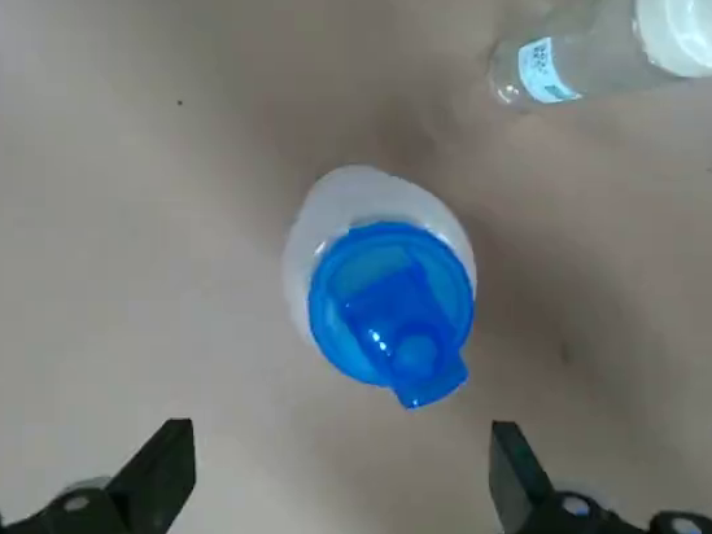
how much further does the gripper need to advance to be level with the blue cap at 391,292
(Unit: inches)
1.0 inches

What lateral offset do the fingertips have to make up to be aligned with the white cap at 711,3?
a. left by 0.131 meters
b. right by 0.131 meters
b. right by 0.131 meters

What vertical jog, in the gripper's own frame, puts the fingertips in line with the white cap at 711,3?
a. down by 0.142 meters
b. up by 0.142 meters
b. up by 0.142 meters

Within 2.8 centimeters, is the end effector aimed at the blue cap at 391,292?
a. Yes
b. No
b. No

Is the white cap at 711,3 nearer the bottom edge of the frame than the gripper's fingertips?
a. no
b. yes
a. no

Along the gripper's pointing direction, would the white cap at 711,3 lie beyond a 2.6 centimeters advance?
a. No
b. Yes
b. Yes

